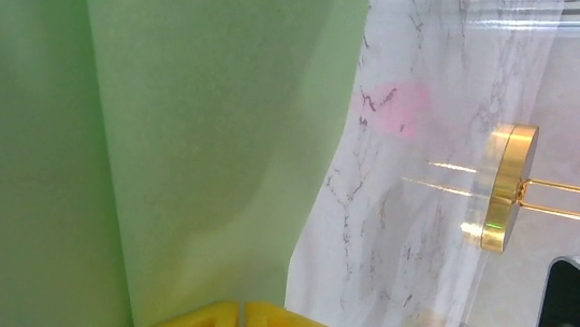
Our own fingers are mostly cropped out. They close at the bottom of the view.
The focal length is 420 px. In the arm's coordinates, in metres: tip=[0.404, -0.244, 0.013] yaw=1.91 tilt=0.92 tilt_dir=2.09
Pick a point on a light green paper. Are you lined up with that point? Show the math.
Light green paper: pixel (228, 37)
Spot straight below the gripper: (224, 314)
Offset right in the image ≈ 0.003 m
Offset up in the image ≈ 0.060 m
Image right, in the arm's axes = (cos(yaw), sin(yaw)) = (cos(1.91), sin(1.91)) = (-0.333, 0.943)
Image up, in the arm's axes = (-sin(yaw), cos(yaw)) = (-0.943, -0.333)
Move = offset right × image right + offset up × image up = 0.003 × (-0.333, 0.943) + 0.060 × (-0.943, -0.333) = (-0.058, -0.017) m
Goal = tip + move = (0.404, -0.244) + (-0.058, -0.017) = (0.346, -0.261) m
Distance to move = √((-0.058)² + (-0.017)²) = 0.060 m
Lined up (within 0.02 m)? 0.060 ≥ 0.02, so no
